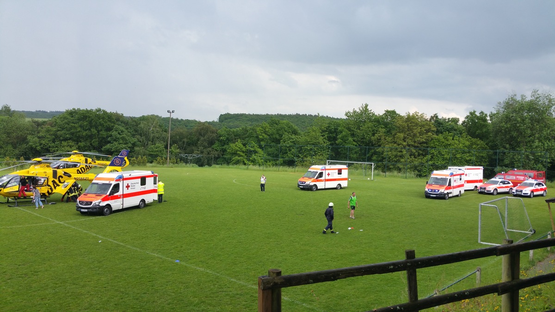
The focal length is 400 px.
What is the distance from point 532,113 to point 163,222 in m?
58.4

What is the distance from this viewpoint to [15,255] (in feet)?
47.3

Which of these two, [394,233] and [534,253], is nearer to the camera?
[534,253]

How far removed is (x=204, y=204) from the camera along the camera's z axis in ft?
88.3

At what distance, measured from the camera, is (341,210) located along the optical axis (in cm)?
2558

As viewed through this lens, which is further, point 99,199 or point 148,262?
point 99,199

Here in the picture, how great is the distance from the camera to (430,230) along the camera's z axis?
1966cm

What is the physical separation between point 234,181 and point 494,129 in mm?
44243

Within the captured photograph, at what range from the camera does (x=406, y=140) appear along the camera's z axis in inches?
2840

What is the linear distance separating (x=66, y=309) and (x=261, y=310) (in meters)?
8.58

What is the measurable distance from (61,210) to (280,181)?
25223 millimetres

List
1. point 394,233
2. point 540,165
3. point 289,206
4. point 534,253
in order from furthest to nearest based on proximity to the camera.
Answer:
point 540,165
point 289,206
point 394,233
point 534,253

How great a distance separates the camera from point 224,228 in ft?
63.8

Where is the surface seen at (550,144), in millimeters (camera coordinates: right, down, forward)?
(39482, -1607, 57500)

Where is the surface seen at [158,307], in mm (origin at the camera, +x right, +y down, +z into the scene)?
(-2960, 3770, 9867)

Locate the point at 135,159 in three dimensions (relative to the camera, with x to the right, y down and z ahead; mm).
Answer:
(-25856, 589, 72188)

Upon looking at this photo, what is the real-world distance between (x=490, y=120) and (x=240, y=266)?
259ft

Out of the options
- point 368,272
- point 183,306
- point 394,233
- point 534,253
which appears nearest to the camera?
point 368,272

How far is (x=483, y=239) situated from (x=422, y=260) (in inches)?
645

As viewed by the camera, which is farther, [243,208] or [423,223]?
[243,208]

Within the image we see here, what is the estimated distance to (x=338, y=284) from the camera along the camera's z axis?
456 inches

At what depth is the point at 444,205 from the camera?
95.4 ft

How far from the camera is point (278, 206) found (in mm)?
26531
